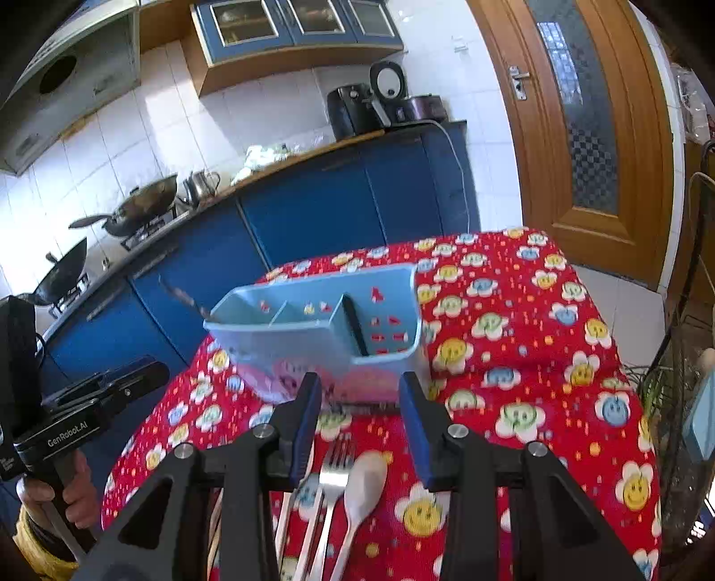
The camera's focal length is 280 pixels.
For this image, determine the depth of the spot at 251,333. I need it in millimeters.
197 mm.
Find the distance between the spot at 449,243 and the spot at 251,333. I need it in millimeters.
352 mm.
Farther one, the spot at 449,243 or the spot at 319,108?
The spot at 319,108.
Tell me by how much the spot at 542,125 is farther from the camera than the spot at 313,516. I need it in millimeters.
676 mm.
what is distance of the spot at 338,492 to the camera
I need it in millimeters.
169 mm.
